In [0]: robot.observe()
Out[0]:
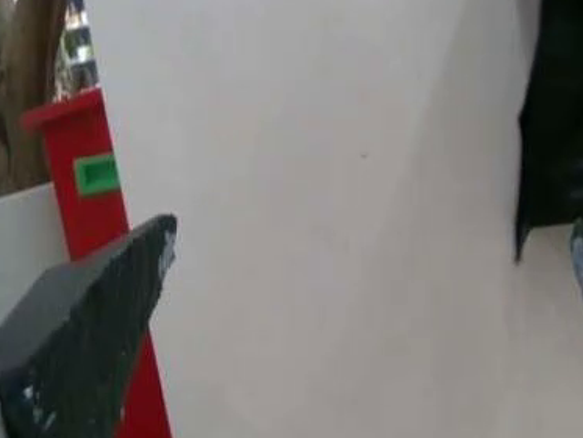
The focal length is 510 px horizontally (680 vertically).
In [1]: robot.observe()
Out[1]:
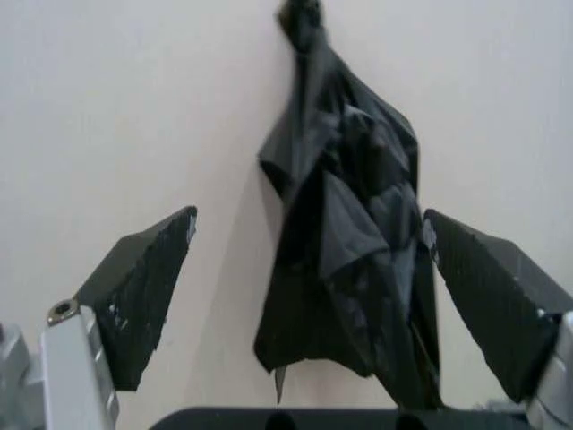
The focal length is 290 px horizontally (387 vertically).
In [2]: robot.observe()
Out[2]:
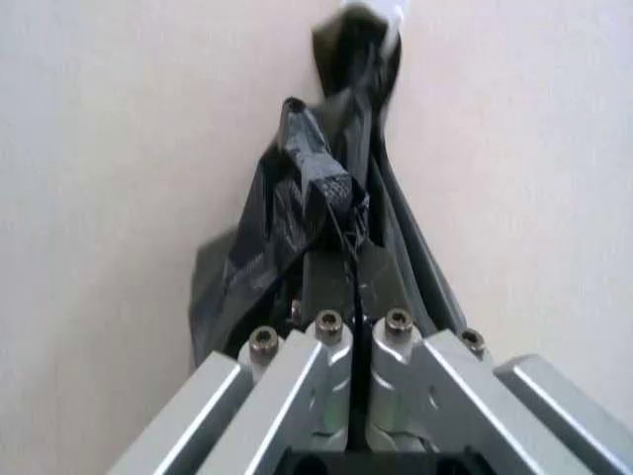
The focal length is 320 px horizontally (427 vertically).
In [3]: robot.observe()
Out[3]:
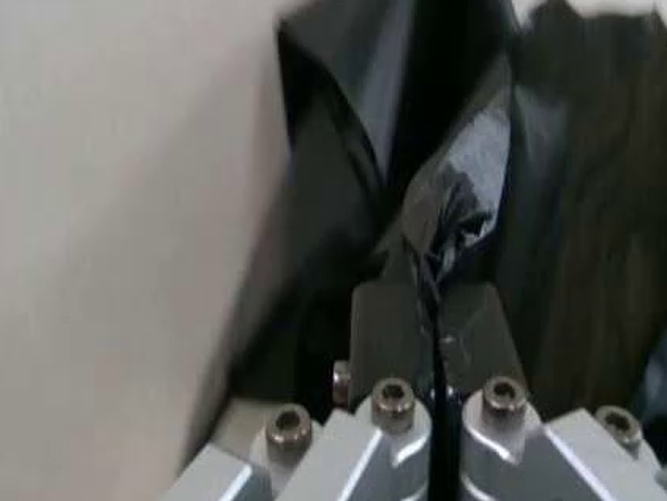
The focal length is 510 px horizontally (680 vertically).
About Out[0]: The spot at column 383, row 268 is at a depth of fifty-seven centimetres.
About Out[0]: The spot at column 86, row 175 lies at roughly seventy-five centimetres from the camera.
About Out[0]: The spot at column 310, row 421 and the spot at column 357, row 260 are seventeen centimetres apart.
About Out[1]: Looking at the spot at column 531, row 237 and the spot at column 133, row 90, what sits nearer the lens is the spot at column 133, row 90.
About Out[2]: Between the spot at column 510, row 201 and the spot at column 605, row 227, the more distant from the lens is the spot at column 605, row 227.
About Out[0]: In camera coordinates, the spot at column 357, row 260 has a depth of fifty-seven centimetres.
